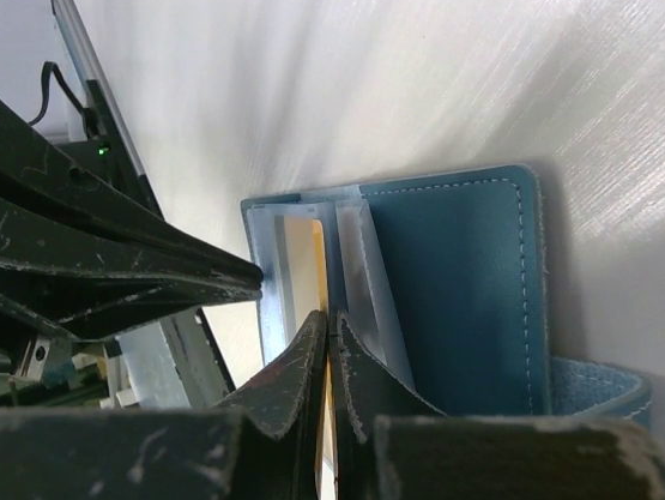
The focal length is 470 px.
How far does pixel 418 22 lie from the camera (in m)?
0.11

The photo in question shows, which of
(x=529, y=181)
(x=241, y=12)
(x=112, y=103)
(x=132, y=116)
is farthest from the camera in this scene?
(x=112, y=103)

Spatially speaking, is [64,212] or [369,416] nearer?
[369,416]

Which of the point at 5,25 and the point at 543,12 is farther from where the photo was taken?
the point at 5,25

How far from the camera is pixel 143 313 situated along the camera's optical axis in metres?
0.20

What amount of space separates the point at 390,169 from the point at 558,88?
5.3 cm

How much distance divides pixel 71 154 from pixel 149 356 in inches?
10.32

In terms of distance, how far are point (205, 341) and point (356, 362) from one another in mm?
273

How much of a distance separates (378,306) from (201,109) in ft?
0.55

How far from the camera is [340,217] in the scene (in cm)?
14.6

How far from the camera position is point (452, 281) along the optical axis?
4.60 inches

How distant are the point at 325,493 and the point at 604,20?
0.324 feet

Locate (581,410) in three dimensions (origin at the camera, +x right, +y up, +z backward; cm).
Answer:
(5.2, -3.3, -9.5)

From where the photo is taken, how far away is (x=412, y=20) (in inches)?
4.48

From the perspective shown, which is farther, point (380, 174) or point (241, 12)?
point (241, 12)

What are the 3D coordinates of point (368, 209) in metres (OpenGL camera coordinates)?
(0.011, 0.012, -0.138)

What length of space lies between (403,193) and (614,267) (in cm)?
5.4

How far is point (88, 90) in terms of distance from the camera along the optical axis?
47.3 cm

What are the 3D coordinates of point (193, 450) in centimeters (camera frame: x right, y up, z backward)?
(-1.0, -1.4, -3.2)

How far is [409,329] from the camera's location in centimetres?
13.6

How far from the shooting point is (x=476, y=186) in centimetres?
10.4

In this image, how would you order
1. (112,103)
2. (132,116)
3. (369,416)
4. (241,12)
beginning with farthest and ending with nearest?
1. (112,103)
2. (132,116)
3. (241,12)
4. (369,416)

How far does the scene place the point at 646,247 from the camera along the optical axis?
8.0 cm
